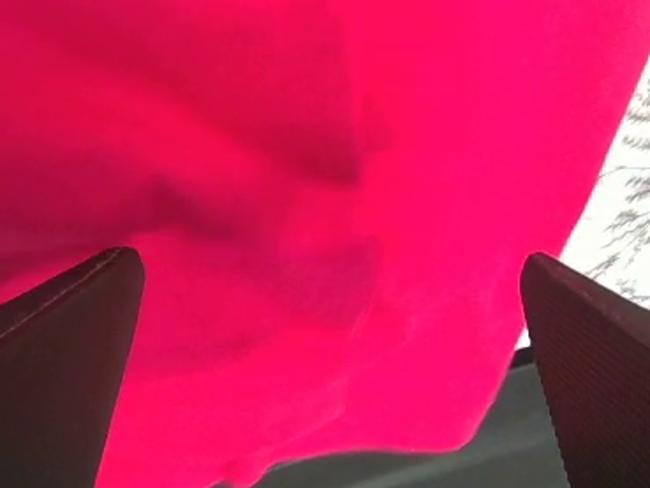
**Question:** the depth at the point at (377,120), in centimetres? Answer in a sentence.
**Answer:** The point at (377,120) sits 16.2 centimetres from the camera.

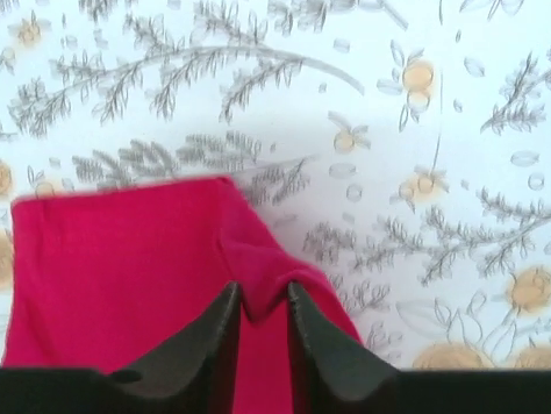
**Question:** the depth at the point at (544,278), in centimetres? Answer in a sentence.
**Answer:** The point at (544,278) sits 20.2 centimetres from the camera.

